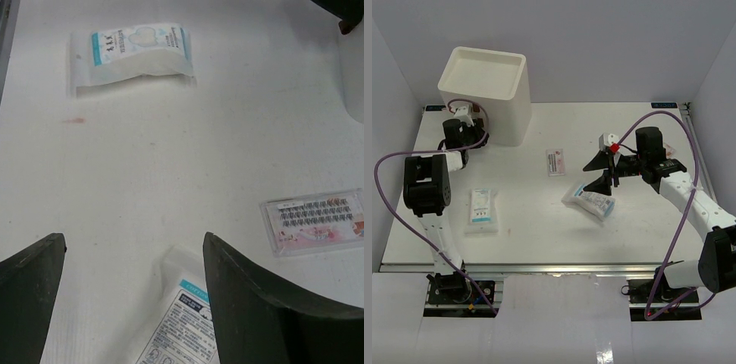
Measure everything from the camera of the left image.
the sachet at (x=172, y=352) lateral offset from the jaws (inches; use signs: + is right): 1.1
lateral gap from the gripper to the lash packet at (x=321, y=221) (inches; use signs: + is right): 7.9
the lash packet at (x=321, y=221) along-axis offset from the jaw tips (inches): 5.4
the sachet at (x=172, y=352) camera range (inches): 10.7
